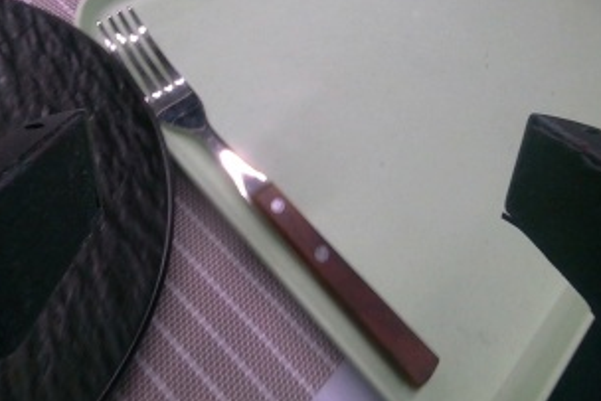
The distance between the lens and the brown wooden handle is 16.4cm.
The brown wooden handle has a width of 1.3cm.
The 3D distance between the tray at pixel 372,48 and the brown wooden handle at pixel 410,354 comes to 15.8cm.
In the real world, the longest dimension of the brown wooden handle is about 9.8cm.
